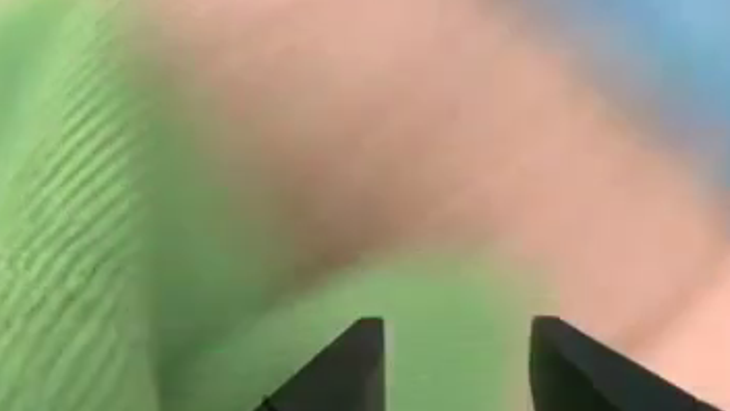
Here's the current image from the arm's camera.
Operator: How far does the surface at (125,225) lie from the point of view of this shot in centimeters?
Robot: 14.1 cm
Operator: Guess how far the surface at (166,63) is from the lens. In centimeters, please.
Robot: 14.3 cm
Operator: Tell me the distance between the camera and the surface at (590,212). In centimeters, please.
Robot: 16.5 cm
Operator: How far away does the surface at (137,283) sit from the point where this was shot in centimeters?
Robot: 14.5 cm
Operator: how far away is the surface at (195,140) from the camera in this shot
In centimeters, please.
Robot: 14.7 cm
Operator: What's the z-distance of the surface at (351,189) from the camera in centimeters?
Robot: 15.4 cm
